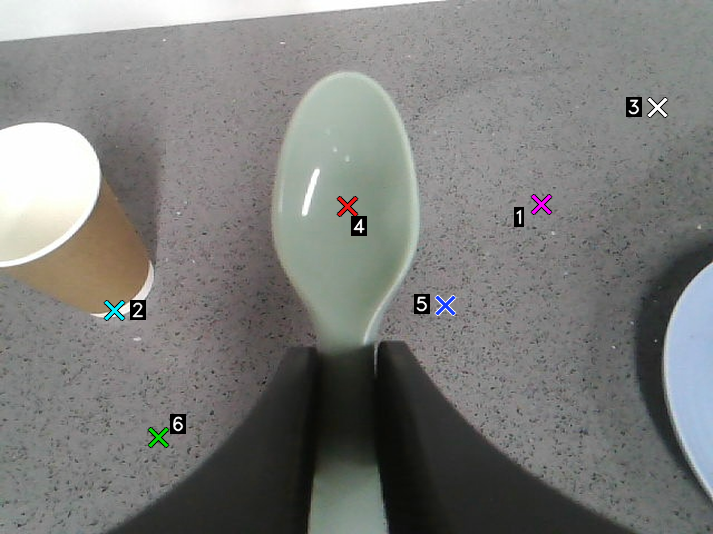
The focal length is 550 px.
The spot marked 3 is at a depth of 473 millimeters.
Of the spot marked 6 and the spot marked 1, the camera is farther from the spot marked 1.
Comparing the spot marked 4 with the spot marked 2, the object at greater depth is the spot marked 2.
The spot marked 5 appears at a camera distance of 396 millimeters.
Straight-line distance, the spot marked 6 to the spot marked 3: 469 millimeters.
